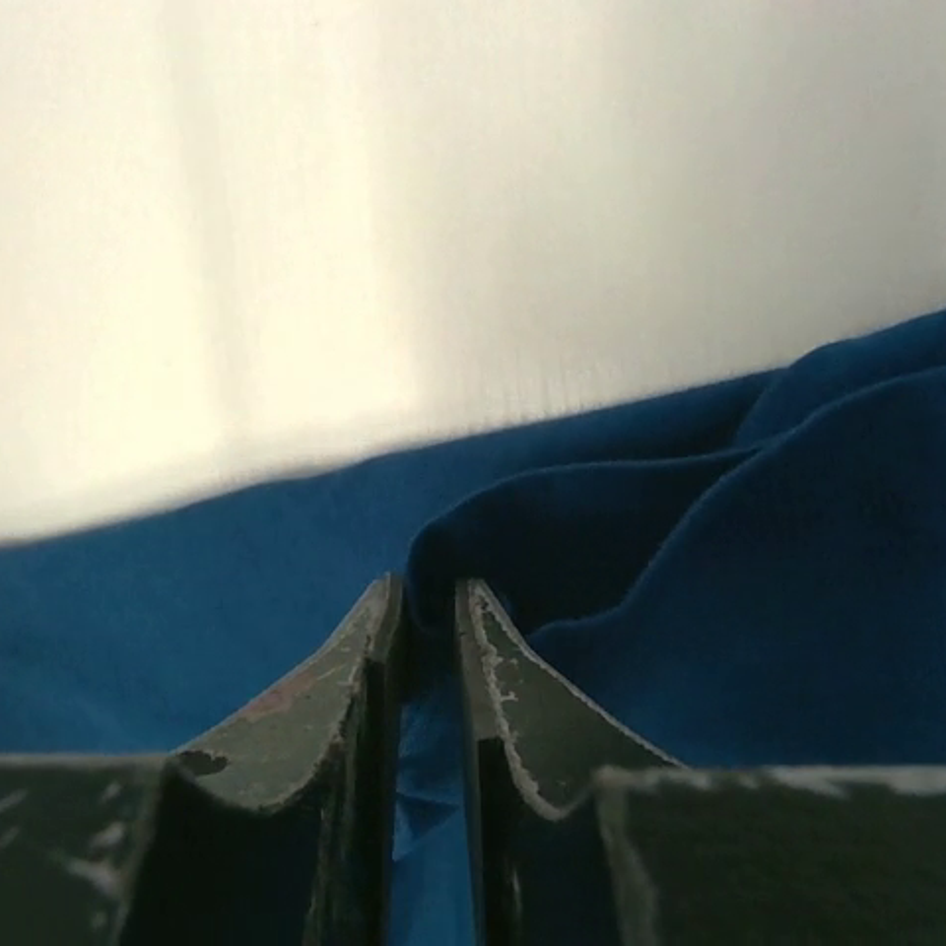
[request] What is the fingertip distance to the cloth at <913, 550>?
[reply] 0.076 meters
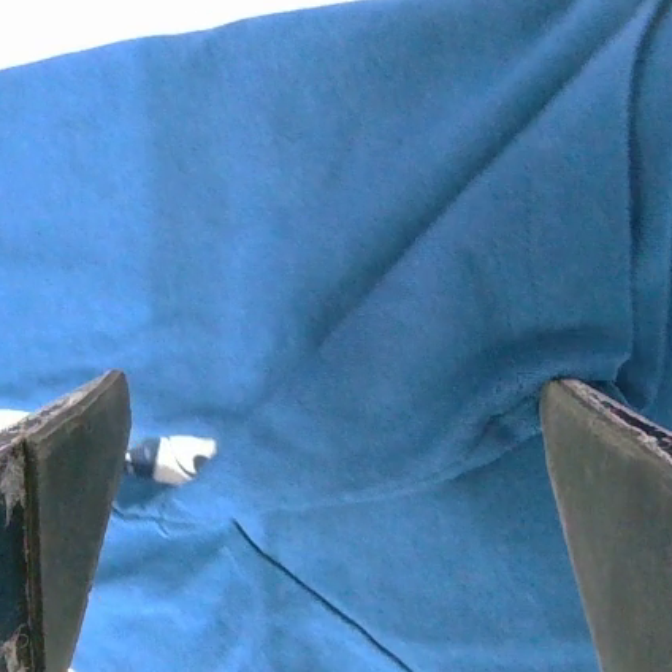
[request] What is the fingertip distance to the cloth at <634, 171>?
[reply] 0.076 meters
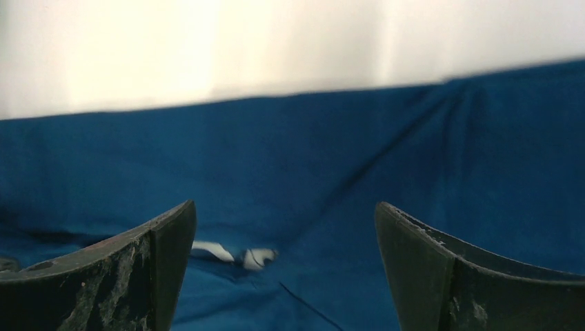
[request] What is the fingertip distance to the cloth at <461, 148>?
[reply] 0.109 meters
